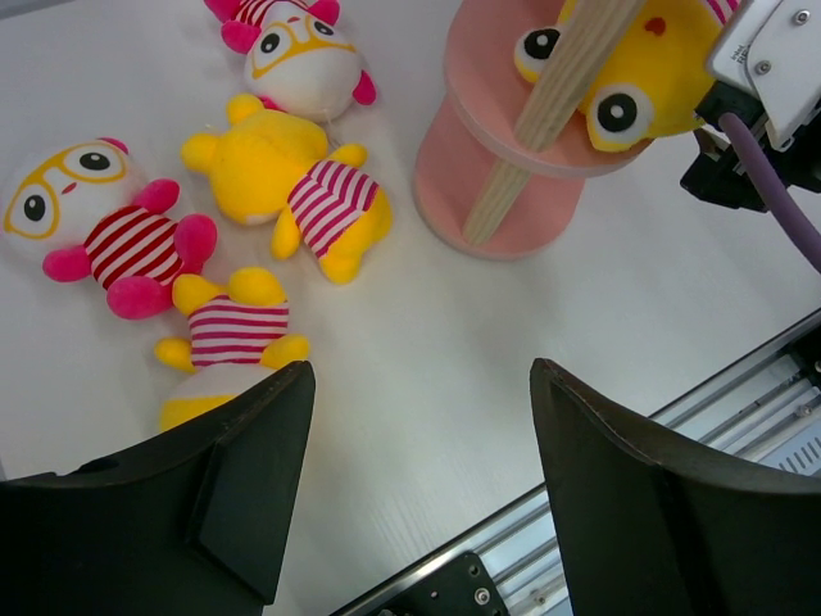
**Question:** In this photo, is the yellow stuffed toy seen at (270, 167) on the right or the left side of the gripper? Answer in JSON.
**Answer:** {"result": "left"}

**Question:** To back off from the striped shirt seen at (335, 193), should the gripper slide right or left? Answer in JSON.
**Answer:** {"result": "right"}

